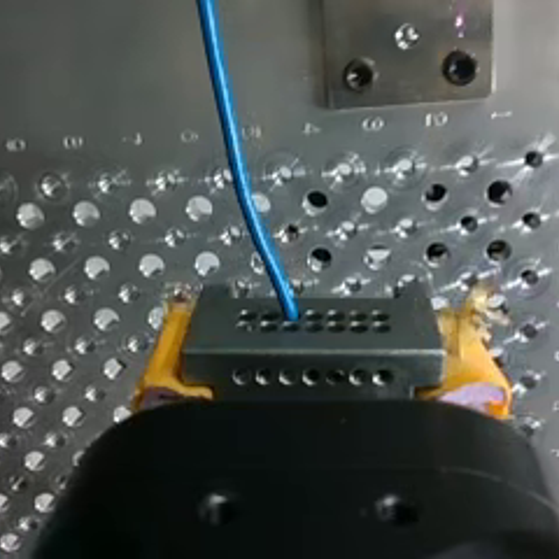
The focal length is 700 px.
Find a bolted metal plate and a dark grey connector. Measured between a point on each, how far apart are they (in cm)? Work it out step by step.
Bolted metal plate: pixel (408, 54), depth ≈ 21.1 cm
Dark grey connector: pixel (308, 317), depth ≈ 12.2 cm
Offset in the image plane ≈ 8.2 cm
Depth offset = 21.1 - 12.2 = 8.9 cm
Distance = √(offset in the image plane² + depth offset²) = √(8.2² + 8.9²) = 12.1 cm
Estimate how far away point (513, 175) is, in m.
0.23
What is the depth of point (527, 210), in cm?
22.9
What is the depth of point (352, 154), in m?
0.23
